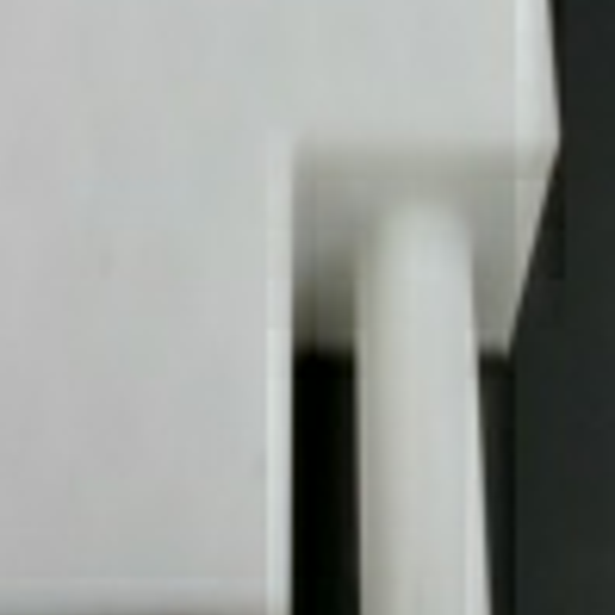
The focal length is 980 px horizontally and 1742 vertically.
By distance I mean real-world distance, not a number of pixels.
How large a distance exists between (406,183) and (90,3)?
0.122 ft

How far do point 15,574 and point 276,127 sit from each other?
0.037m

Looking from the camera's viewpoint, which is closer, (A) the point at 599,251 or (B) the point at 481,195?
(B) the point at 481,195

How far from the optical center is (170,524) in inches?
3.84

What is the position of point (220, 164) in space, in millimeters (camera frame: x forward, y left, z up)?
(104, 9, 9)

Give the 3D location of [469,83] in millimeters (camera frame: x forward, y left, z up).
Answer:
(111, -19, 14)

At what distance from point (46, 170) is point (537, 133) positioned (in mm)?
54

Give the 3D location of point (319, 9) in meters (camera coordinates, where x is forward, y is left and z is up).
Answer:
(0.112, -0.001, 0.019)

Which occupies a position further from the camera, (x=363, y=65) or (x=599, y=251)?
(x=599, y=251)

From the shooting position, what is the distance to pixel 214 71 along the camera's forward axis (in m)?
0.108

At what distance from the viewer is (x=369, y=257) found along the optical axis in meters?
0.116

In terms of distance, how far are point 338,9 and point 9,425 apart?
0.143ft

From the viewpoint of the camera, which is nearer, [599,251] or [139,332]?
[139,332]

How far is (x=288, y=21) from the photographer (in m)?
0.110

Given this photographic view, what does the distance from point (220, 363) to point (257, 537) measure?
11 mm

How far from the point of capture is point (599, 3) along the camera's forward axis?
14.9cm

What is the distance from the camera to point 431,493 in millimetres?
107

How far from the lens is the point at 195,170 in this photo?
10.4 cm

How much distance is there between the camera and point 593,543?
128 millimetres

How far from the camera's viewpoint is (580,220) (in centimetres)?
14.0

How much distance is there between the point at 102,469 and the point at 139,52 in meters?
0.027
